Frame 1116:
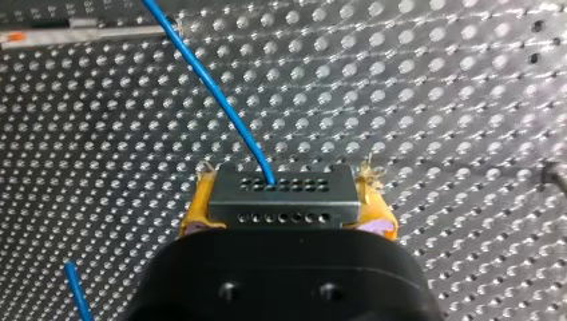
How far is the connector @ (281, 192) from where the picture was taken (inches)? About 4.6 inches.
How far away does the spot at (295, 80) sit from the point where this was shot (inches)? The spot at (295, 80) sits about 12.4 inches away.
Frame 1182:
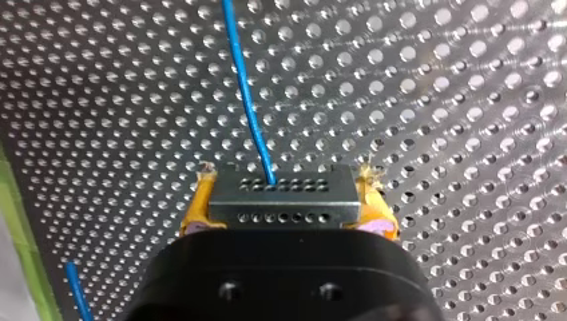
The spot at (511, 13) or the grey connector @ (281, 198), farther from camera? The spot at (511, 13), by depth.
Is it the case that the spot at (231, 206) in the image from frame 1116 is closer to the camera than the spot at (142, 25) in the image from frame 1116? Yep
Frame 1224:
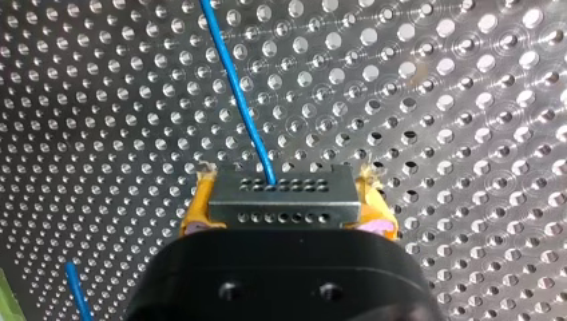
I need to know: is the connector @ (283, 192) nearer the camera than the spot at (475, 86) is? Yep
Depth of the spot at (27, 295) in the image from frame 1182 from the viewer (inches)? I'd say 20.7 inches.
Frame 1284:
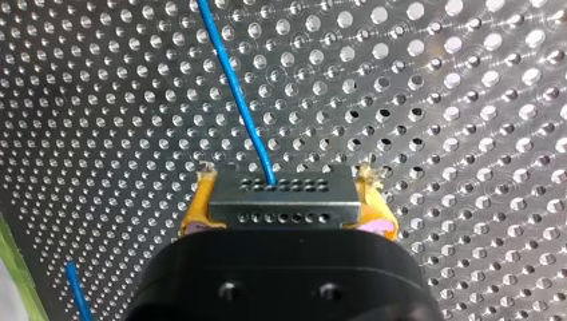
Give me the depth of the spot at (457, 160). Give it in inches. The spot at (457, 160) sits about 10.0 inches away.
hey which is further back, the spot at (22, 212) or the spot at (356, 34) Looks like the spot at (22, 212).
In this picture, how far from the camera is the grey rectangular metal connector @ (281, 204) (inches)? Estimated at 4.5 inches.
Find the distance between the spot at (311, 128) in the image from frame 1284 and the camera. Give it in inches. Looks like 11.1 inches.
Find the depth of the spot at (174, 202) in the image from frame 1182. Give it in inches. Roughly 14.6 inches from the viewpoint.
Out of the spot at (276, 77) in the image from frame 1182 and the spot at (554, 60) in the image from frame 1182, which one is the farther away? It's the spot at (276, 77) in the image from frame 1182.
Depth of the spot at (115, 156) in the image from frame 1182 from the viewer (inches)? The depth is 14.8 inches.
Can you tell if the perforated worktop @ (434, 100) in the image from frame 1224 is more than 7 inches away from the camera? Yep
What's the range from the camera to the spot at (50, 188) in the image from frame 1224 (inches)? Estimated at 14.5 inches.
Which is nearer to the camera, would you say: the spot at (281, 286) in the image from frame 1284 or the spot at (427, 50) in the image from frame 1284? Going with the spot at (281, 286) in the image from frame 1284.
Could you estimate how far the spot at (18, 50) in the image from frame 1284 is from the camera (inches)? Somewhere near 13.7 inches.
